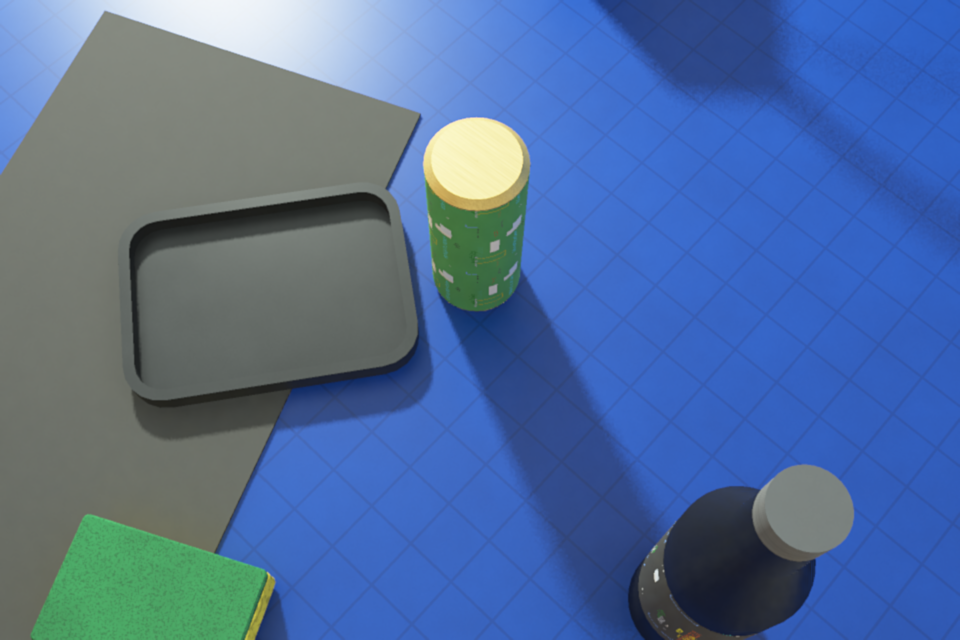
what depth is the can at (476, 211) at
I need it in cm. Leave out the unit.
51.4

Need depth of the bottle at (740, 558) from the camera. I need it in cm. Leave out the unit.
39.7

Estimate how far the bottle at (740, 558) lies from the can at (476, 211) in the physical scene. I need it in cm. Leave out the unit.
21.0

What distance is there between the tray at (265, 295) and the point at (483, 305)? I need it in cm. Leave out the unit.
13.1

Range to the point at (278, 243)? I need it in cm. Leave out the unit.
64.4

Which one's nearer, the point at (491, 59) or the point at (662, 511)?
point at (662, 511)

